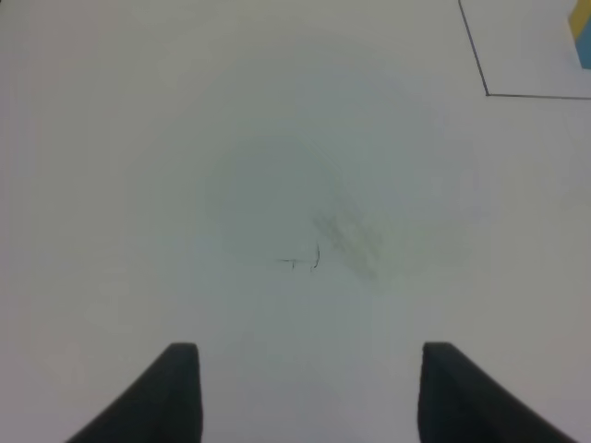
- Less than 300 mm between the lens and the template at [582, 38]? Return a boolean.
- False
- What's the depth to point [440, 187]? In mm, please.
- 458 mm.
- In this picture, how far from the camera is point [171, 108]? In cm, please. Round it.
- 49 cm.
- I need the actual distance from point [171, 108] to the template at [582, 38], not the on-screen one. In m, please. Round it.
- 0.41 m.
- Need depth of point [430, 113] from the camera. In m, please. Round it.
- 0.51 m.
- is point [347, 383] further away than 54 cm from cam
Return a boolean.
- False
